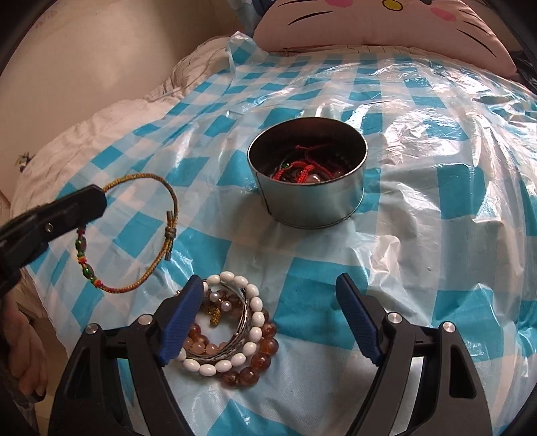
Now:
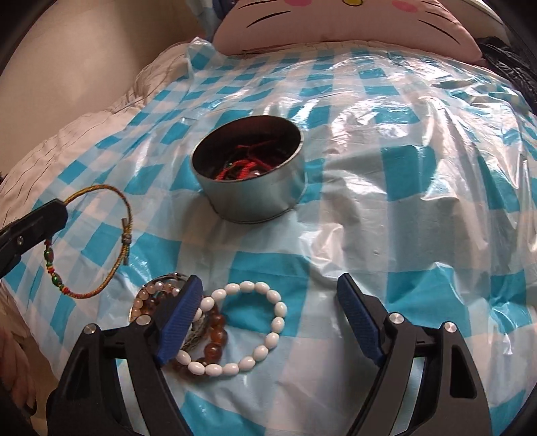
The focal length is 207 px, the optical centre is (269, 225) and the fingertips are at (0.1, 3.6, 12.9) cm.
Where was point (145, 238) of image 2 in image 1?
[189, 234]
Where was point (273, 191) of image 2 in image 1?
[335, 198]
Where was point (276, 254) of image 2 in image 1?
[336, 264]
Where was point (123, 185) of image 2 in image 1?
[163, 175]
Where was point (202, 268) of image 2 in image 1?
[253, 271]
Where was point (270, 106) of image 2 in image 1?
[322, 107]
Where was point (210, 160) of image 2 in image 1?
[265, 158]
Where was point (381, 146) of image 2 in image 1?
[435, 162]
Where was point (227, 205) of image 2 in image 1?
[284, 207]
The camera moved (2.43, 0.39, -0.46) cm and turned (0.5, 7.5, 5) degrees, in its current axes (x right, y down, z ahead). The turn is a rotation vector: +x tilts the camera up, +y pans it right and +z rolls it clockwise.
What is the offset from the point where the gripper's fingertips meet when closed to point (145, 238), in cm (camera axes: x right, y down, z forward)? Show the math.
Same point in image 1: (189, 234)
Lens distortion: too large to triangulate
Depth ≈ 17.8 cm
Right of the camera ≈ -12.3 cm
Down from the camera ≈ 1.3 cm
Offset = (right, down, depth) - fingertips = (-12.3, 1.3, 17.8) - (0.1, 3.6, 12.9) = (-12.4, -2.3, 4.9) cm
Would the fingertips close on that exact spot? no
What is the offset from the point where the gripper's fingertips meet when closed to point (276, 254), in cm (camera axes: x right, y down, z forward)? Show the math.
Same point in image 1: (336, 264)
Lens distortion: too large to triangulate
Depth ≈ 14.2 cm
Right of the camera = (x - centre x) · depth / focal length = (276 - 269) · 14.2 / 207 = 0.5 cm
Down from the camera = (y - centre y) · depth / focal length = (254 - 225) · 14.2 / 207 = 2.0 cm
Offset = (right, down, depth) - fingertips = (0.5, 2.0, 14.2) - (0.1, 3.6, 12.9) = (0.4, -1.6, 1.3) cm
Would the fingertips close on that exact spot? no
